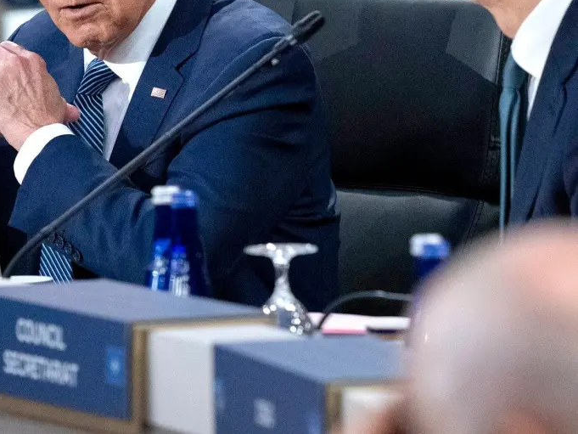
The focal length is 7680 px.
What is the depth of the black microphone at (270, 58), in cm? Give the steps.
Edge pixels: (3, 272), (323, 15)
Real size across the line of sight: about 34.7 cm
Size in pixels = sqrt((323 - 3)^2 + (272 - 15)^2) = 410 px
Depth = focal length * real size / size in pixels = 7680 * 34.7 / 410 = 650.0 cm
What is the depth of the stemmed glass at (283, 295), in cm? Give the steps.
Edge pixels: (298, 243), (298, 335)
Real size across the line of sight: about 7.6 cm
Size in pixels = 335 - 243 = 92 px
Depth = focal length * real size / size in pixels = 7680 * 7.6 / 92 = 634.4 cm
